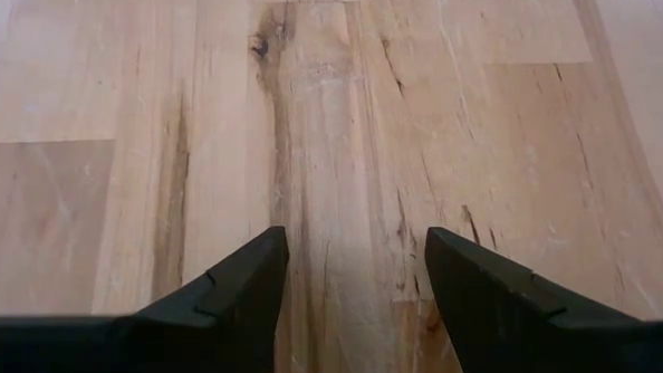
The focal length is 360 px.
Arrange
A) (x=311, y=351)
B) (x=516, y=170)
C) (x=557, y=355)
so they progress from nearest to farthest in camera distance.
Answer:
(x=557, y=355)
(x=311, y=351)
(x=516, y=170)

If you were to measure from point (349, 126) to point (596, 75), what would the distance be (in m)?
0.093

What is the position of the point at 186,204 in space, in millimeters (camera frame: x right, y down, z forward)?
(-44, 6, 108)

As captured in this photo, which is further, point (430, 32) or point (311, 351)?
point (430, 32)

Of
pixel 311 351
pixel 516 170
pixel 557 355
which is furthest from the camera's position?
pixel 516 170

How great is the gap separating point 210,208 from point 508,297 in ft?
0.267

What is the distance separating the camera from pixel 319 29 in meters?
0.133

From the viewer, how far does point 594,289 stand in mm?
106

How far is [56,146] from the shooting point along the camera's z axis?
0.370 ft

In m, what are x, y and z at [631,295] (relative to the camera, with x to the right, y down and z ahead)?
(0.087, 0.031, 0.105)

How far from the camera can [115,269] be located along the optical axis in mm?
101

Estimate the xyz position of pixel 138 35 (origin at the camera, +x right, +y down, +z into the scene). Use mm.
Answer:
(-70, -55, 129)

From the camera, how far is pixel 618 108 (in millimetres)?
127

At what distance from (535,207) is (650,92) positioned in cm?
6.6

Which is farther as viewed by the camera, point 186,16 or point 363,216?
point 186,16

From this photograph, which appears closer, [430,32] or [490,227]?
[490,227]

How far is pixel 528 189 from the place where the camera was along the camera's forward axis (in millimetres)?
115

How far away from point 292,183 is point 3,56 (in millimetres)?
112

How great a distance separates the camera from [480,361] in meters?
0.078

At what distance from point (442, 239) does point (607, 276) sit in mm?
55

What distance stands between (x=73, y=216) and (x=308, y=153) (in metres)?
0.073

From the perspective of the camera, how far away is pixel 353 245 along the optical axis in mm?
106

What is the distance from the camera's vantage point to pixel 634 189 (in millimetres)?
117
